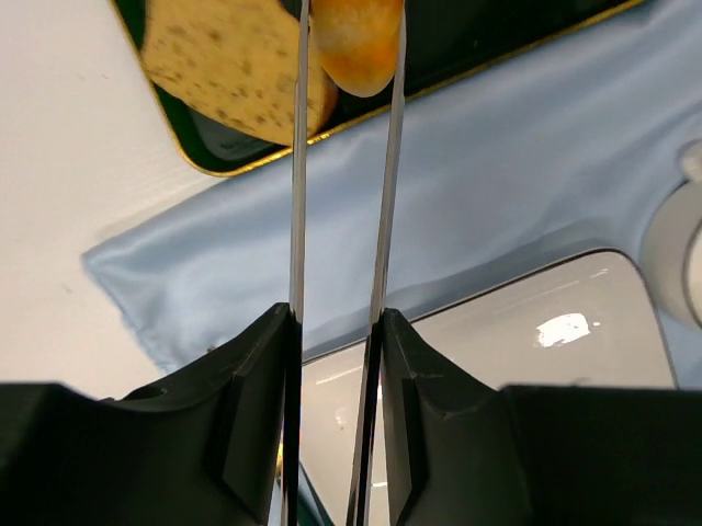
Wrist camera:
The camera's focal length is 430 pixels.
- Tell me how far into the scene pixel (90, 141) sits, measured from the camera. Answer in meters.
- roughly 0.288 m
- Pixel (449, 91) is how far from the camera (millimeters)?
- roughly 251 mm
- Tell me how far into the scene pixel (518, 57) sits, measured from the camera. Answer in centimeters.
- roughly 24.6 cm
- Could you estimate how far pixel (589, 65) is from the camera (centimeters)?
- roughly 24.4 cm
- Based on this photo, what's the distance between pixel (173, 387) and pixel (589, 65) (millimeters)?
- roughly 273 mm
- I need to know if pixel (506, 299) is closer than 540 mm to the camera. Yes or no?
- yes
